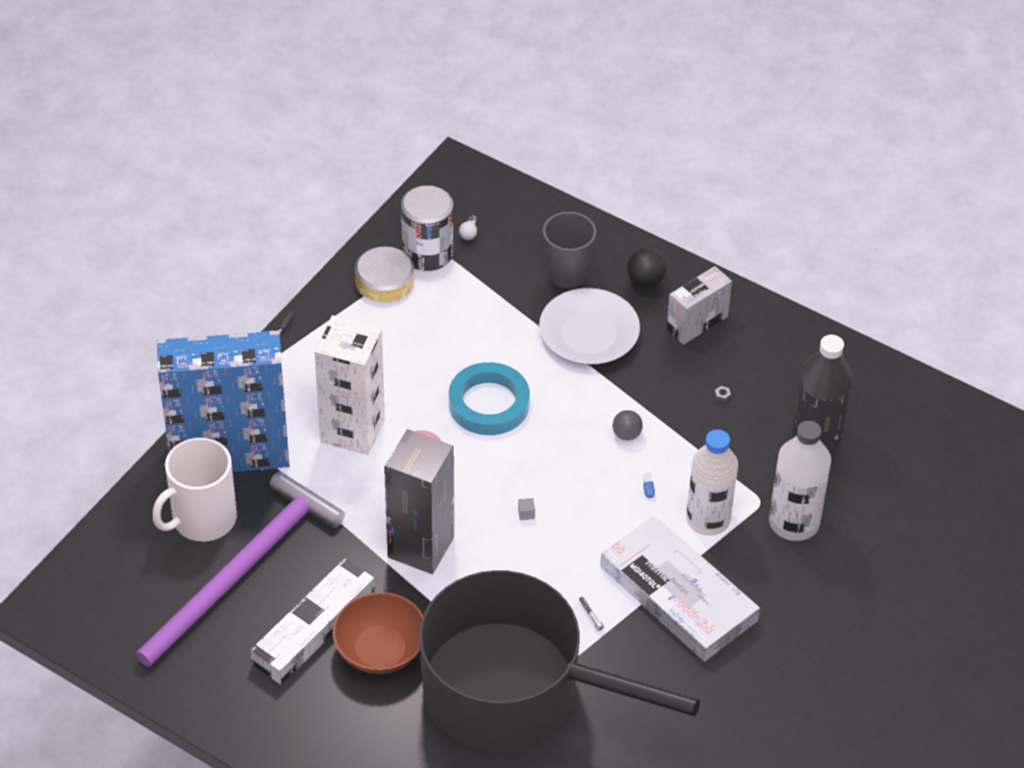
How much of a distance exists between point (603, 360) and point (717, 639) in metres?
0.50

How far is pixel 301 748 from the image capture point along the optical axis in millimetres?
3234

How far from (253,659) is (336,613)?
0.12 meters

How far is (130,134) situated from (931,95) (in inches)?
59.97

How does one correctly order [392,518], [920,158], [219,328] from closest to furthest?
[392,518] < [219,328] < [920,158]

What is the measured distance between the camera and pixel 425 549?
11.059ft

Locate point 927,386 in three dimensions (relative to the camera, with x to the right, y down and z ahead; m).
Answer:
(0.584, 0.004, 3.631)

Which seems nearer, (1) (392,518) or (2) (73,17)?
(1) (392,518)

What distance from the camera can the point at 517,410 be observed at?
3560mm

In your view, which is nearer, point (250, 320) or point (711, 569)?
point (711, 569)

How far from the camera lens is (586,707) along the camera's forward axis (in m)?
3.28

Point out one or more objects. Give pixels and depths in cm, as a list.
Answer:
- pot (511, 662): 331.6 cm
- block (526, 509): 345.4 cm

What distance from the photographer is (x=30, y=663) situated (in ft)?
13.37

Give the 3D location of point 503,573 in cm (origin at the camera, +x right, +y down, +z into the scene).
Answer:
(-1.1, 24.0, 327.4)

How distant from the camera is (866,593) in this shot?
340.0 centimetres

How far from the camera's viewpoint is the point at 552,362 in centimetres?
364.8

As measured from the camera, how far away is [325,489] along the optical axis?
349.7 centimetres

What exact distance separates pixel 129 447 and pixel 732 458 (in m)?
1.36
